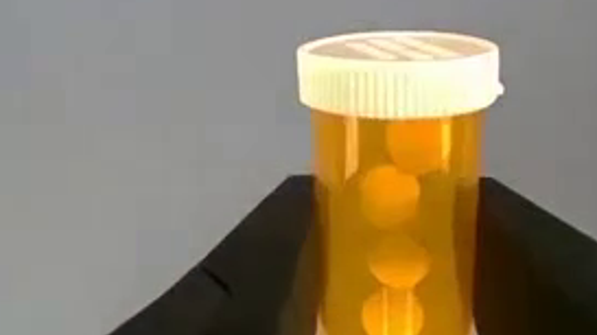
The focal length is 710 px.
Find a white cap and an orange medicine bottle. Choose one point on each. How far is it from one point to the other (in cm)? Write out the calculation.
White cap: pixel (394, 75), depth ≈ 8.2 cm
Orange medicine bottle: pixel (394, 255), depth ≈ 8.5 cm
Gap across the image ≈ 2.1 cm
Depth gap = 8.5 - 8.2 = 0.3 cm
Distance = √(gap across the image² + depth gap²) = √(2.1² + 0.3²) = 2.1 cm
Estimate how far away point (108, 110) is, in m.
0.195
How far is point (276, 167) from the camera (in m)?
0.192
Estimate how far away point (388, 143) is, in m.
0.083
